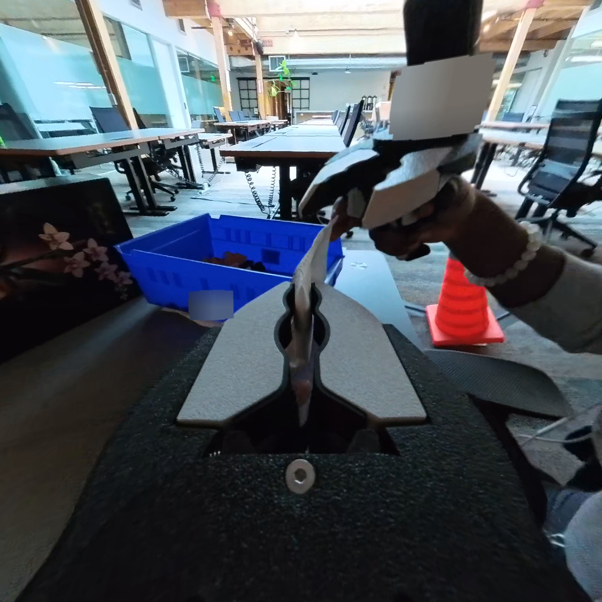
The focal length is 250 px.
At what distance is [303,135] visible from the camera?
2.316m

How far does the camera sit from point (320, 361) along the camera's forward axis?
0.080m

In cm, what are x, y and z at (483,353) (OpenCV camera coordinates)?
(89.3, 25.6, 123.6)

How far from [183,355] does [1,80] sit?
6.065 meters

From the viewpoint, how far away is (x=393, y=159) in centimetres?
20.0

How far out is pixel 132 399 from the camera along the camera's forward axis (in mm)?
289

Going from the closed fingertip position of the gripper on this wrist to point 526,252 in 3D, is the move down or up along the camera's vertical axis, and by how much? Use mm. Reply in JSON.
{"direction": "up", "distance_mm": 39}

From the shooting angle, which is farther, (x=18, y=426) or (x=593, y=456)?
(x=593, y=456)

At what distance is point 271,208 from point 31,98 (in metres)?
4.005

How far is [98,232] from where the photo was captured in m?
0.374

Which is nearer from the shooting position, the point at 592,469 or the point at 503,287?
the point at 503,287

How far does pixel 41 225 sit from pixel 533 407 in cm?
68.8

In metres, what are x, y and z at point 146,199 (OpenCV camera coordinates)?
(-1.917, -1.253, 3.129)

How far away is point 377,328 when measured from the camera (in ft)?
0.305

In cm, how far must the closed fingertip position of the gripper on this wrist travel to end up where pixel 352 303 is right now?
4.5

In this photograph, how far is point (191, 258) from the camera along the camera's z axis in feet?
1.633

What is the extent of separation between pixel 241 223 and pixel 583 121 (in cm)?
251.2

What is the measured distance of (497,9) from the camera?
4.609 metres

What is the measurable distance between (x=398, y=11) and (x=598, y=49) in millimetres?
3572

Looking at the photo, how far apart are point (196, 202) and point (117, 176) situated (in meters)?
1.898

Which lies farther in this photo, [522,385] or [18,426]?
[522,385]

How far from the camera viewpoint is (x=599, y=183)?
5.742 ft

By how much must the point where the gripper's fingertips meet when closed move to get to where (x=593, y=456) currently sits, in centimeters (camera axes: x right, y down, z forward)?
(45.9, 25.3, 25.3)

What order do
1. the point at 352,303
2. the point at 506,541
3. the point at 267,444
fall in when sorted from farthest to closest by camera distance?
1. the point at 267,444
2. the point at 352,303
3. the point at 506,541

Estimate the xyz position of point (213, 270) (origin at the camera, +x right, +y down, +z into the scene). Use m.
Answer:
(-0.110, -0.039, 0.319)

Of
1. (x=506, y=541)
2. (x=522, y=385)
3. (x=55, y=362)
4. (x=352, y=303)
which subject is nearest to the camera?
(x=506, y=541)

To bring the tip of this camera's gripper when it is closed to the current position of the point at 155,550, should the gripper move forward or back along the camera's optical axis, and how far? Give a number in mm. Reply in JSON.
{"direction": "back", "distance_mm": 103}
